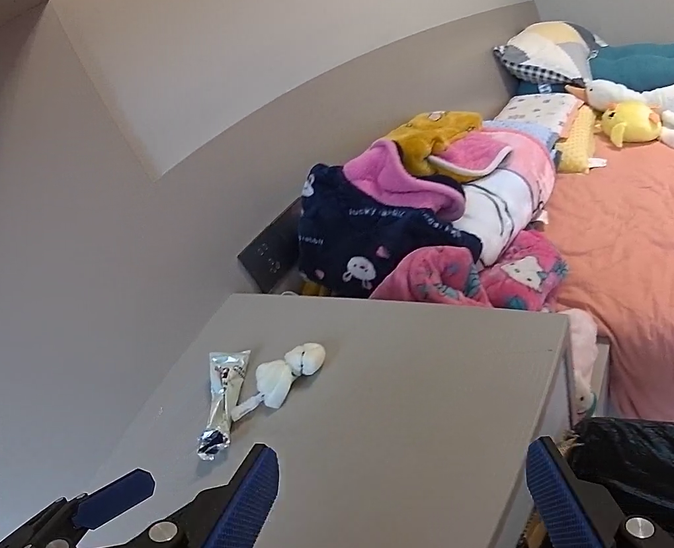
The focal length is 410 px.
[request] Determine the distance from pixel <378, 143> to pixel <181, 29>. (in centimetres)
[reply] 38.6
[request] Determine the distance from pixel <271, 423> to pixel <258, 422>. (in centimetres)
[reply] 1.8
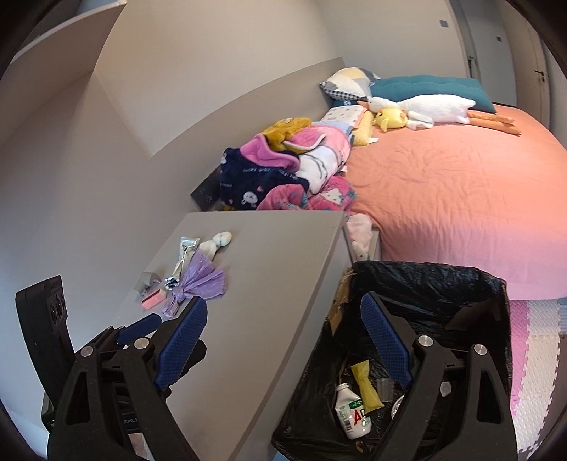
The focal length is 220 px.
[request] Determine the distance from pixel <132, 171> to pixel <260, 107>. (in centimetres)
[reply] 65.7
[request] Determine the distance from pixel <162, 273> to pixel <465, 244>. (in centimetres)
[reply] 93.5
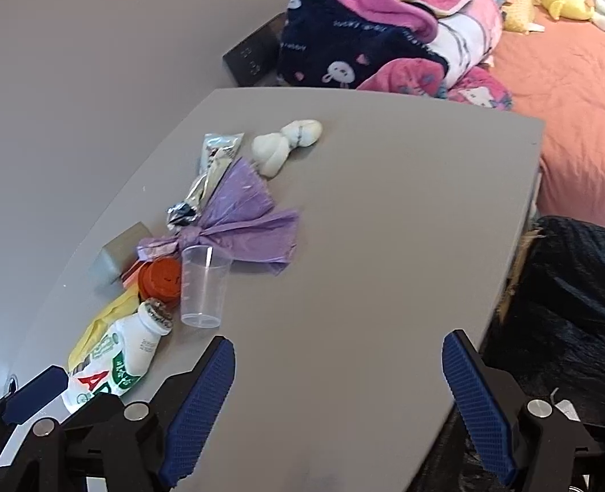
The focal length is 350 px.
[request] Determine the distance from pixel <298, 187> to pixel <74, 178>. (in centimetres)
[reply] 33.2
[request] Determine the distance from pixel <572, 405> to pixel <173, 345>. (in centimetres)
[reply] 48.6
